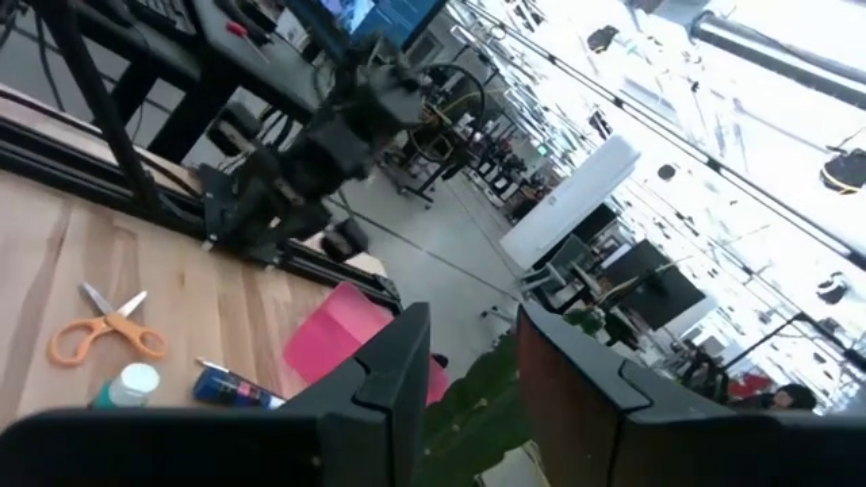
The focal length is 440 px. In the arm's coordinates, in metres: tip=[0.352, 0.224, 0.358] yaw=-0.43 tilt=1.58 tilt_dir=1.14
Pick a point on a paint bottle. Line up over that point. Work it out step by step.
Paint bottle: pixel (125, 392)
Spot straight below the gripper: below the image
Gap right in the image: about -0.076 m
Gap up in the image: about 0.174 m
Image right, in the arm's axes = (cos(yaw), sin(yaw)) = (cos(-0.43), sin(-0.43)) = (0.909, -0.417)
Image up, in the arm's axes = (-sin(yaw), cos(yaw)) = (0.417, 0.909)
Move = gap right * image right + gap up * image up = -0.076 * (0.909, -0.417) + 0.174 * (0.417, 0.909) = (0.003, 0.190) m
Target = tip + move = (0.352, 0.224) + (0.003, 0.190) = (0.355, 0.414) m
Length of the move = sqrt(0.003^2 + 0.190^2) = 0.190 m
Lined up to begin with (within 0.02 m)? 0.190 >= 0.02, so no
